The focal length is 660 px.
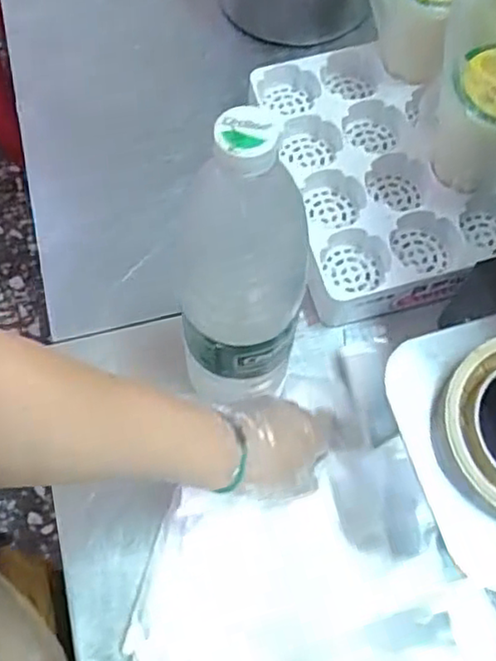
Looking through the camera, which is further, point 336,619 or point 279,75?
point 279,75

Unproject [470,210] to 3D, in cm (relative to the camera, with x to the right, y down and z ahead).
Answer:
(20.9, -11.3, 62.3)

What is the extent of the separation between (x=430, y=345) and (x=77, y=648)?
36.3 centimetres

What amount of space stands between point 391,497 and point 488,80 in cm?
34.5

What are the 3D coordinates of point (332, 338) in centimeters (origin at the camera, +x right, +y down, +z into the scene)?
(8.0, 0.7, 63.0)

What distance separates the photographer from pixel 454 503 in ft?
1.393

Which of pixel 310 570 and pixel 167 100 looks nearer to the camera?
pixel 310 570

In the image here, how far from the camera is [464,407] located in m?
0.428

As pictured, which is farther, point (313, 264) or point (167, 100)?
point (167, 100)

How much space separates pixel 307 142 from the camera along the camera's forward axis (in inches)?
25.90

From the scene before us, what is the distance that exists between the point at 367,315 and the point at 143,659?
13.75 inches

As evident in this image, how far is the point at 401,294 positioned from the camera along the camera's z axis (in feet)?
1.983

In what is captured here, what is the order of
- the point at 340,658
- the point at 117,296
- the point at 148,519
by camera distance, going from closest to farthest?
the point at 340,658, the point at 148,519, the point at 117,296

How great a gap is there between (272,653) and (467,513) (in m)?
0.200

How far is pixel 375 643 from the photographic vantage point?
506 mm

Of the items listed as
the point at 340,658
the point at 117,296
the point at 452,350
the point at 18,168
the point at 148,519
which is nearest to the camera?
the point at 452,350

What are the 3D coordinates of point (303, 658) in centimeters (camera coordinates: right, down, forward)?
(4.2, 24.8, 50.8)

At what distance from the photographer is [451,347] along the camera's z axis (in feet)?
1.470

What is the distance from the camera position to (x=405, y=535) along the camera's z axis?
1.765 feet

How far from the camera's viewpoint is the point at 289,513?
1.827 feet

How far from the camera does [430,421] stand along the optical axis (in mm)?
440

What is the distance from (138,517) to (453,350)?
0.294m

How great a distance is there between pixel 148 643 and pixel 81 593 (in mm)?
71
